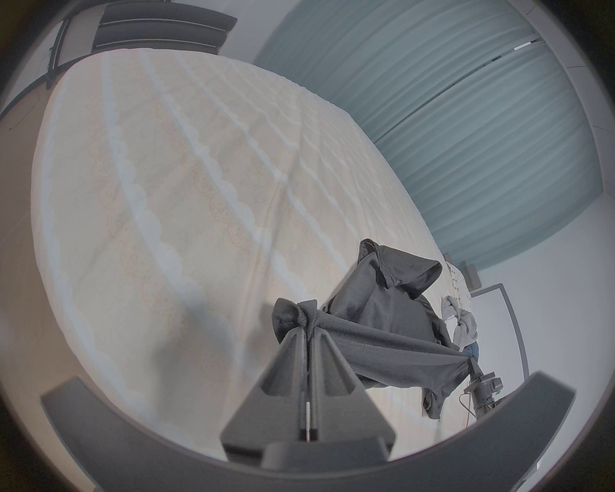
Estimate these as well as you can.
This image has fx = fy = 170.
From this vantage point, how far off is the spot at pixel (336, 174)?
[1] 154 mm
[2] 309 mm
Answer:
[2] 309 mm
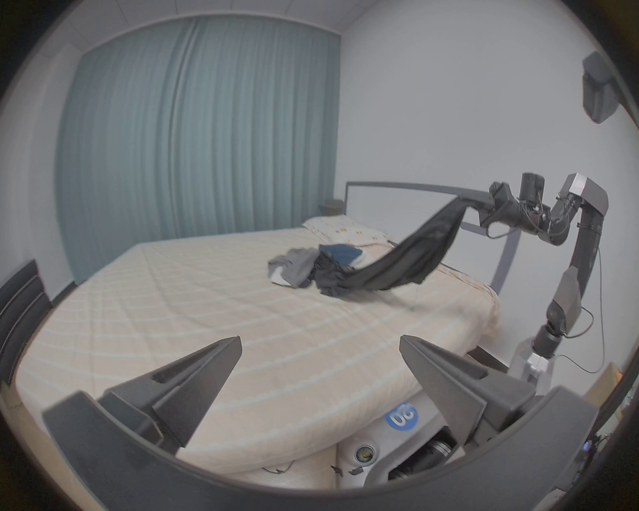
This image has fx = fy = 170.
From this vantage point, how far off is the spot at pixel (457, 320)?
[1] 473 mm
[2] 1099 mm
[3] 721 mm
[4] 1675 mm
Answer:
[1] 473 mm
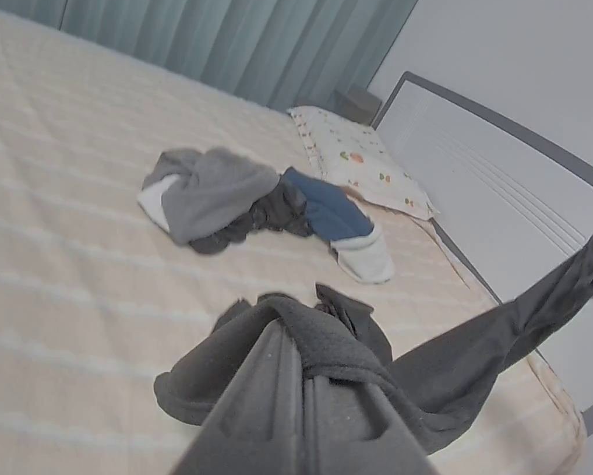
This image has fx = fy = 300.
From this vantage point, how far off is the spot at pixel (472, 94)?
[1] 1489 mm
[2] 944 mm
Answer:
[2] 944 mm
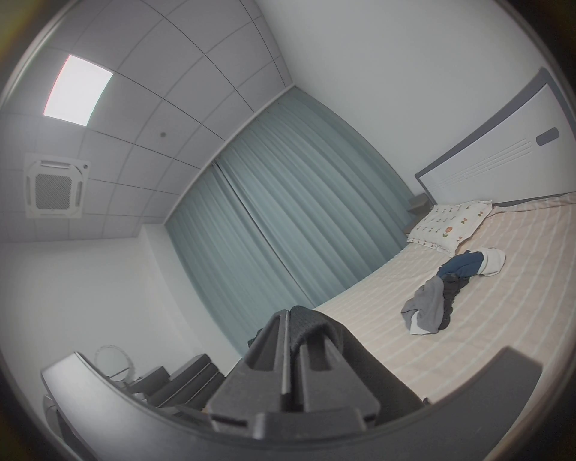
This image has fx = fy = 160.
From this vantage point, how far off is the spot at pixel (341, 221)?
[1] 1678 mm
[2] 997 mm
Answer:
[1] 1678 mm
